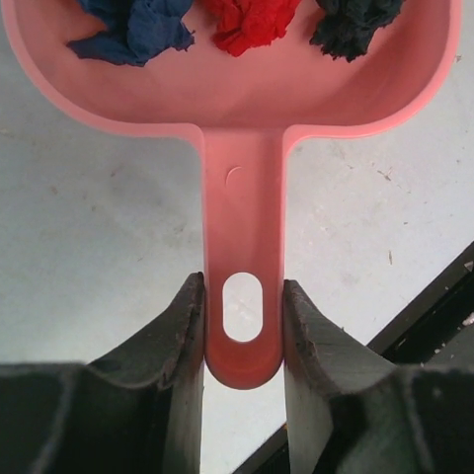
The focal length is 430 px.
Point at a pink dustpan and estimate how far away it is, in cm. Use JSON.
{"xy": [246, 104], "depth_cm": 15.6}
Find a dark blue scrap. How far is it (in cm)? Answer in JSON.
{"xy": [147, 30], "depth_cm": 13.9}
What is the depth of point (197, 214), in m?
0.19
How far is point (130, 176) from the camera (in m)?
0.18
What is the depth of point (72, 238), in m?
0.19
